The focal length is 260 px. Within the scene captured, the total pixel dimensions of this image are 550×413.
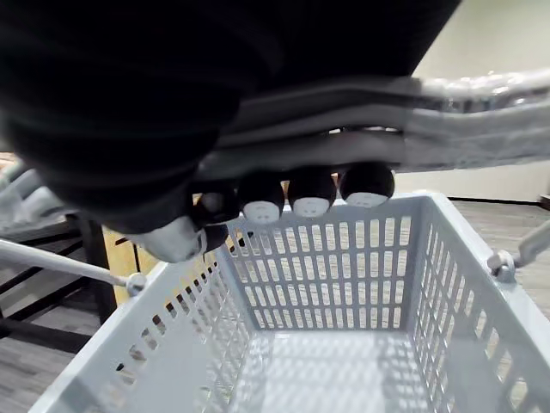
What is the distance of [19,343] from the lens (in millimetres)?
932

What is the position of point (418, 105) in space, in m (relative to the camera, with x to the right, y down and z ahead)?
(0.041, -0.031, 0.071)

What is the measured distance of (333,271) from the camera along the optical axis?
1.120 ft

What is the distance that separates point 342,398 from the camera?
1.001ft

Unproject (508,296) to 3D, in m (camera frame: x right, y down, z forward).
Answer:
(0.119, 0.039, 0.127)

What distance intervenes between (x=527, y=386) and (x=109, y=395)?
0.220 m

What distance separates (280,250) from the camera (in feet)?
1.119

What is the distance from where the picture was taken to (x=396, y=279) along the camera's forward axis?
313 mm

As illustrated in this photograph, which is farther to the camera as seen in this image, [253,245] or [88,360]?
[253,245]

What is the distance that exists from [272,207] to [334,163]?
2.5 centimetres

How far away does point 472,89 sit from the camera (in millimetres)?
69

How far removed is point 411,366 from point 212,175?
0.320 metres

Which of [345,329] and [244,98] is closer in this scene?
[244,98]

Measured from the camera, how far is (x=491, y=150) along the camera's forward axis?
2.86 inches

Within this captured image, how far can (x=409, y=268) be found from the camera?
0.300 m

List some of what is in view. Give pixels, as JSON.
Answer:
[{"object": "empty mesh basket", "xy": [318, 275]}]

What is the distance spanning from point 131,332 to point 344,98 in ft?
0.669
